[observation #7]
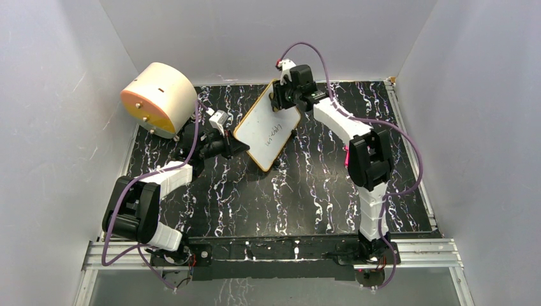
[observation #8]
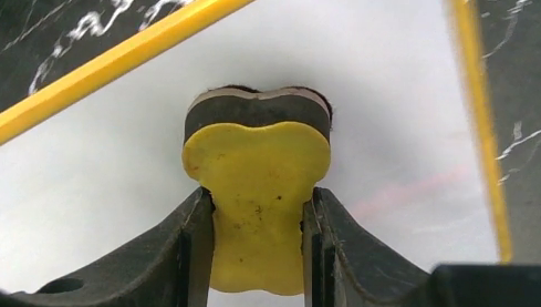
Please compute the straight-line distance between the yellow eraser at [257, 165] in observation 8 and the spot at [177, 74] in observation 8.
roughly 3.2cm
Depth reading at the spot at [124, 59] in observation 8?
roughly 12.3cm
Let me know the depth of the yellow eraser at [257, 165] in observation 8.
roughly 12.3cm
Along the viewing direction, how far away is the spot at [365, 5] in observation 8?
roughly 11.8cm
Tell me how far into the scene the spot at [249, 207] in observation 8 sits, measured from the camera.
roughly 13.0cm
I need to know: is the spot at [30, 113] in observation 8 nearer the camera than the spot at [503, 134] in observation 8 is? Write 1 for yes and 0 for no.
1
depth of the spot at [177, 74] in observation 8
roughly 12.6cm
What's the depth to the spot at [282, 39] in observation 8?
roughly 12.2cm
